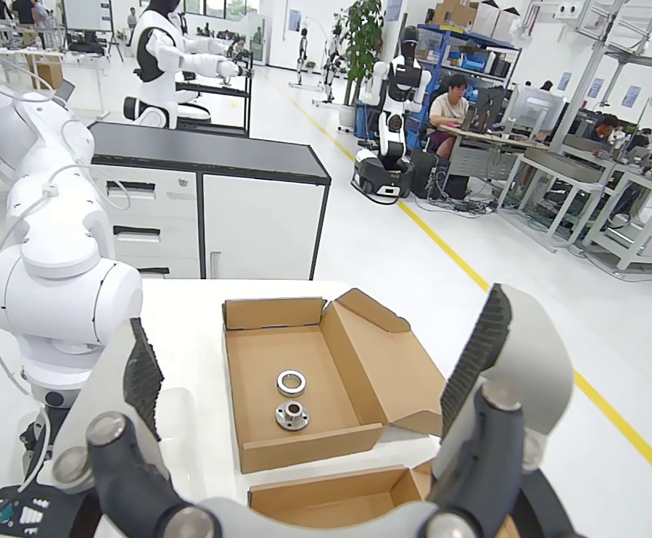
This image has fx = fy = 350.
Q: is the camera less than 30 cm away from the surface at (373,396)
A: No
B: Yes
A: A: No
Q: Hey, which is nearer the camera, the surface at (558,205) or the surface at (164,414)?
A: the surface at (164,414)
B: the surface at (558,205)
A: A: the surface at (164,414)
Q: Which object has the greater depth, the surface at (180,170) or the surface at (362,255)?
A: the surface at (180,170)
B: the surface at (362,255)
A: B: the surface at (362,255)
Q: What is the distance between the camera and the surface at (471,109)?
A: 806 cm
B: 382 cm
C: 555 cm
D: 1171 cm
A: B: 382 cm
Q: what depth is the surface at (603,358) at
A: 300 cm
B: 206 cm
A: B: 206 cm
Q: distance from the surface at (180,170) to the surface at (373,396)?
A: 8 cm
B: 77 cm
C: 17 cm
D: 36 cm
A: B: 77 cm
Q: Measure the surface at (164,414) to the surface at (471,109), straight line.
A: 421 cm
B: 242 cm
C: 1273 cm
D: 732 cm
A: A: 421 cm
